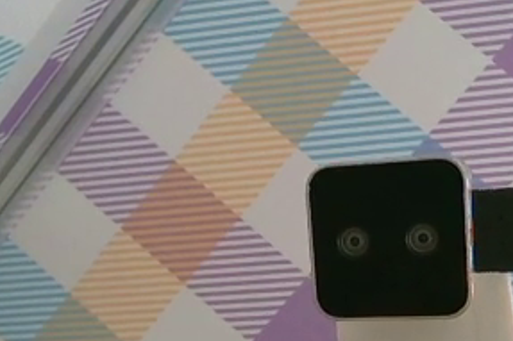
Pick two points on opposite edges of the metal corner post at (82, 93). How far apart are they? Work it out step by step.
Real size ≈ 4.7 cm
Opposite edges: (58, 75), (99, 106)
Apparent size = sqrt((99 - 58)^2 + (106 - 75)^2) = 51 px
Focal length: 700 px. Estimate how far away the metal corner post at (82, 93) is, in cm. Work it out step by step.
Distance = focal length * real size / apparent size = 700 * 4.7 / 51 = 64.5 cm
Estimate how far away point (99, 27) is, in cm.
66.3
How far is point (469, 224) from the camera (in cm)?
18.1
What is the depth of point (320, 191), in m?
0.19
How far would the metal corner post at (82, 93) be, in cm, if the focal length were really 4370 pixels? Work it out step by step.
Distance = focal length * real size / apparent size = 4370 * 4.7 / 51 = 402.7 cm
